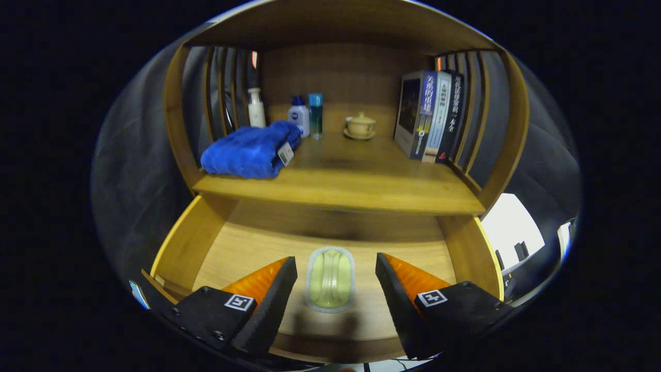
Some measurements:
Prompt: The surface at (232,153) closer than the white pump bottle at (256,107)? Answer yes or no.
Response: yes

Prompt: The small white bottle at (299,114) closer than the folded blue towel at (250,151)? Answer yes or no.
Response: no

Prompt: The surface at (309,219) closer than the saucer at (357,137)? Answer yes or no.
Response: yes

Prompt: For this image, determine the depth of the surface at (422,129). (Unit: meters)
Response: around 0.314 meters

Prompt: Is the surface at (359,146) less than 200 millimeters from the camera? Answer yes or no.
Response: no

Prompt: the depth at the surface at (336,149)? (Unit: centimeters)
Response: around 40.4 centimeters

